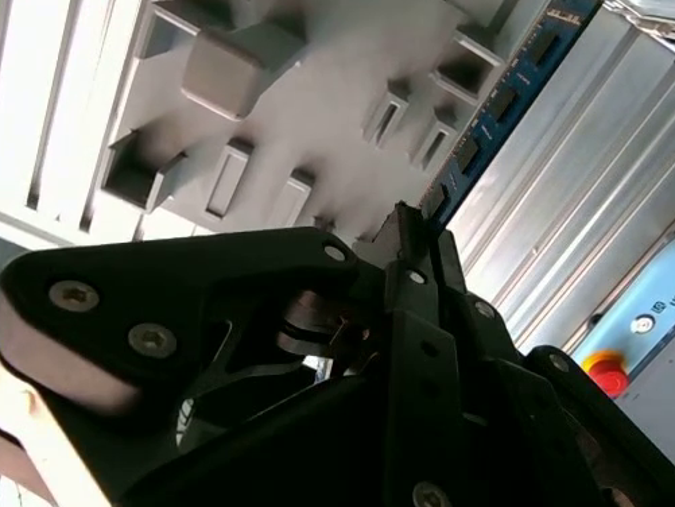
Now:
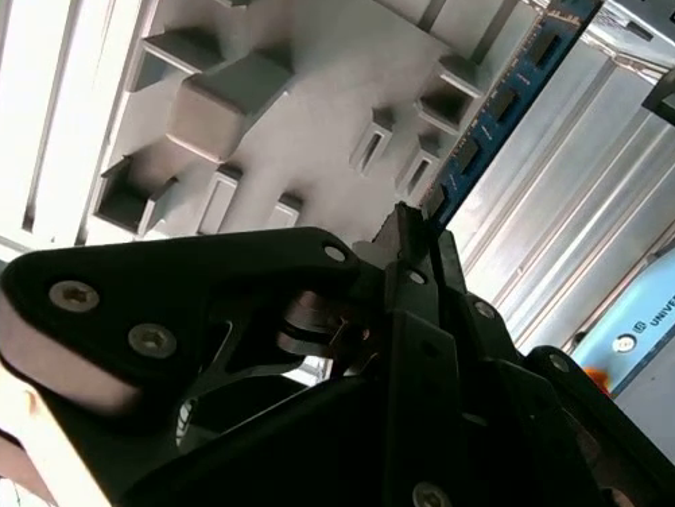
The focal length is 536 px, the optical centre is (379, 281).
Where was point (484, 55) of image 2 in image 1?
[503, 24]
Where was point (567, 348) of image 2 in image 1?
[582, 331]
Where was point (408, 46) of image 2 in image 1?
[425, 15]
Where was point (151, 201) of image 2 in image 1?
[160, 175]
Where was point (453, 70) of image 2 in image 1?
[472, 37]
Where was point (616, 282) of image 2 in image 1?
[633, 262]
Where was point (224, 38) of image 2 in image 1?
[236, 3]
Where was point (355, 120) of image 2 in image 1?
[368, 93]
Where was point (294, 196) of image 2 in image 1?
[306, 171]
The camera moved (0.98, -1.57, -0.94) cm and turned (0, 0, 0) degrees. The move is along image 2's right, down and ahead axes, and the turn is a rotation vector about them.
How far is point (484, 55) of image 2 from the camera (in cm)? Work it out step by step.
Same point in image 1: (503, 24)
Lens distortion: small
Corrected for the turn = (503, 24) rotated by (0, 0, 0) degrees = (503, 24)
Parallax in y = 24 − 55 = -31 px
Pixels from centre = 24 − 281 = -257 px
Depth = (focal length × move down − pixels from centre × move ahead) / parallax = (536 × (-1.57) − (-257) × (-0.94)) / (-31) = (-841.52 − 241.58) / (-31) = -1083.1 / (-31) = 34.9 cm
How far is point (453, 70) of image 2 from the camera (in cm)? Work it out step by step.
Same point in image 1: (472, 37)
Lens distortion: small
Corrected for the turn = (472, 37) rotated by (0, 0, 0) degrees = (472, 37)
Parallax in y = 37 − 70 = -33 px
Pixels from centre = 37 − 281 = -244 px
Depth = (focal length × move down − pixels from centre × move ahead) / parallax = (536 × (-1.57) − (-244) × (-0.94)) / (-33) = (-841.52 − 229.36) / (-33) = -1070.88 / (-33) = 32.5 cm
